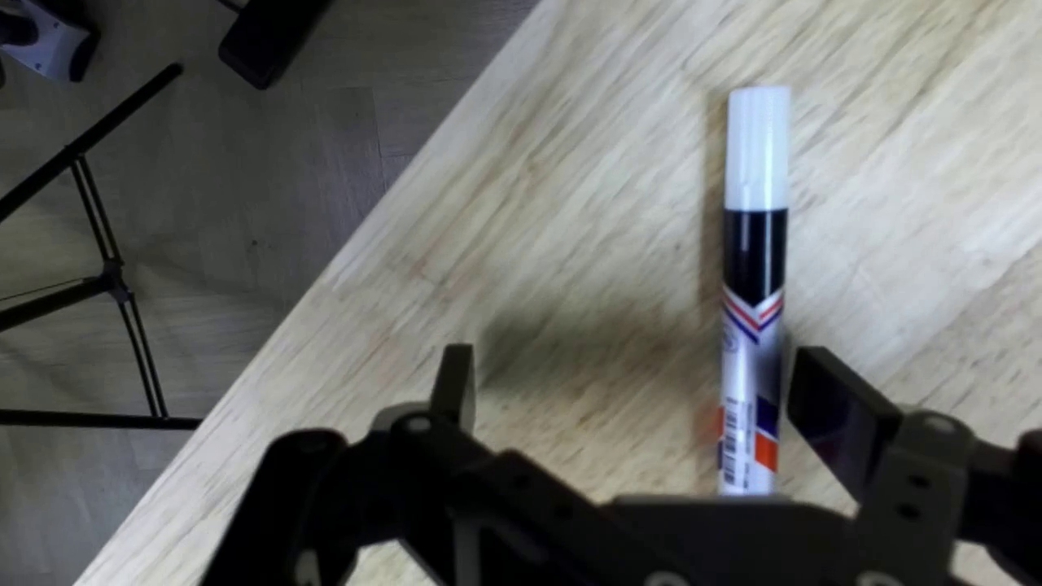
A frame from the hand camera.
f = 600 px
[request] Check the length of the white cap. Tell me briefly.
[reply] About 28 millimetres, I think.
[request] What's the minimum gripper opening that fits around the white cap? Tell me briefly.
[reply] 14 millimetres or so.
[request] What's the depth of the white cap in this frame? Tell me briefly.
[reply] Maybe 138 millimetres.
